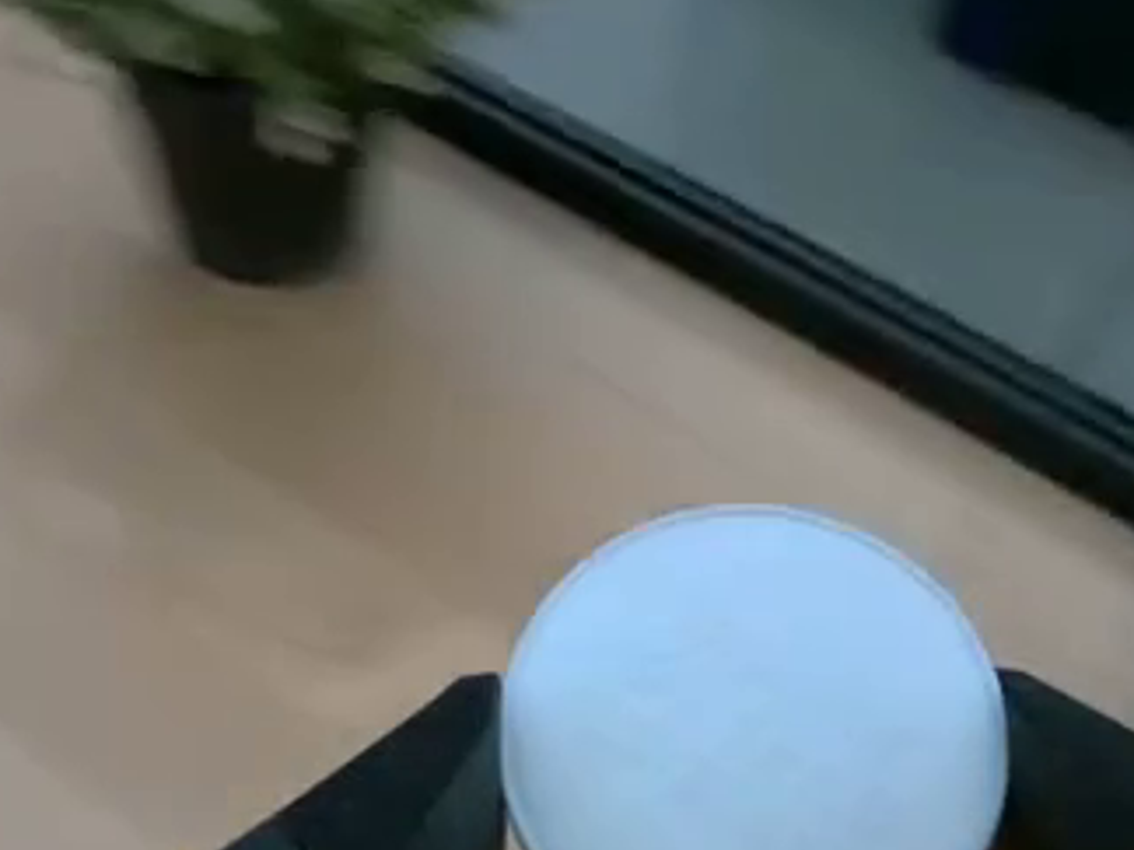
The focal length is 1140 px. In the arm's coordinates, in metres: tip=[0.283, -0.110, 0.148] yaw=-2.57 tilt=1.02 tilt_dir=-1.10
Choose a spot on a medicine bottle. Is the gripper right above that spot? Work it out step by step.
Medicine bottle: at (750, 760)
Where the gripper would land: (732, 718)
Gap right in the picture ≈ -0.001 m
Gap up in the picture ≈ -0.009 m
Picture right, in the arm's axes = (cos(yaw), sin(yaw)) = (cos(-2.57), sin(-2.57)) = (-0.841, -0.541)
Picture up, in the arm's axes = (-sin(yaw), cos(yaw)) = (0.541, -0.841)
Move = gap right × picture right + gap up × picture up = -0.001 × (-0.841, -0.541) + (-0.009) × (0.541, -0.841) = (-0.004, 0.008) m
Target = tip + move = (0.283, -0.110) + (-0.004, 0.008) = (0.279, -0.102) m
Distance to move = √((-0.004)² + 0.008²) = 0.009 m
Lined up (within 0.02 m)? 0.009 < 0.02, so yes
